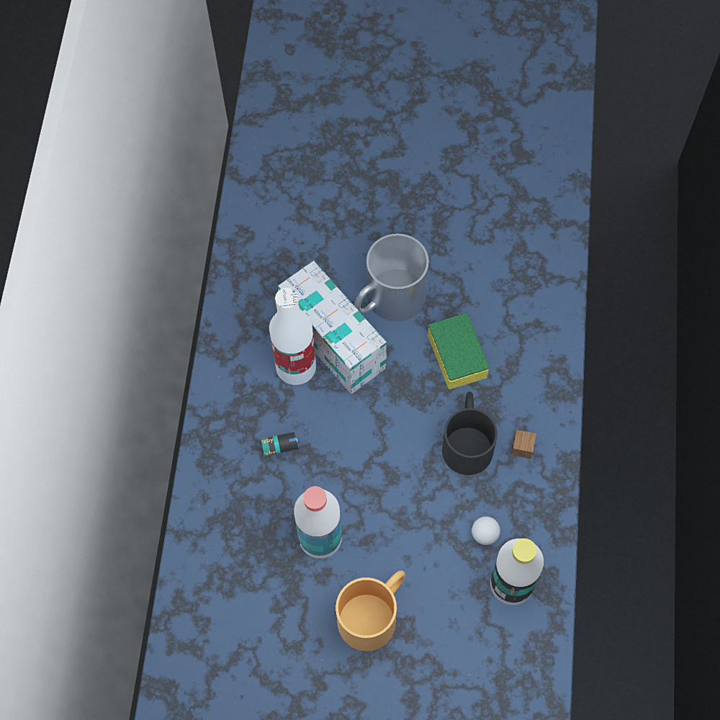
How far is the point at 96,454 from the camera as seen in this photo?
2080 mm

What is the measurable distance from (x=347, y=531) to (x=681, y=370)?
3.621 ft

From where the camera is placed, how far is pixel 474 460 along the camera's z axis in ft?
6.119

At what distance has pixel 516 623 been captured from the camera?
1.836 metres

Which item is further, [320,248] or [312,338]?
[320,248]

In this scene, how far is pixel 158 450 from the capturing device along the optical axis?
2.570 metres

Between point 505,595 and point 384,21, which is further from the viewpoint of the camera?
point 384,21

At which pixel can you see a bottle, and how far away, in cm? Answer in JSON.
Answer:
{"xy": [318, 523], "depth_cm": 174.6}

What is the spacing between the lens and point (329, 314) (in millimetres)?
1921

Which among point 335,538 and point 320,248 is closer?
point 335,538

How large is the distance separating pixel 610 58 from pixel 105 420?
5.286ft

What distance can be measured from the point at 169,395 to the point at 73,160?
895 millimetres

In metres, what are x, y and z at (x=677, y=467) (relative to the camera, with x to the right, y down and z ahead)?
(0.639, 0.216, 2.681)

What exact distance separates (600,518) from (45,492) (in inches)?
49.38

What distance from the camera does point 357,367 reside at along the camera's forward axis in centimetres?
190.3

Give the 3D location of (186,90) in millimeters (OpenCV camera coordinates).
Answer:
(-329, -511, 2525)

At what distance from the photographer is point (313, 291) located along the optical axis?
6.349ft

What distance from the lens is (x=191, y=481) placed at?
75.75 inches
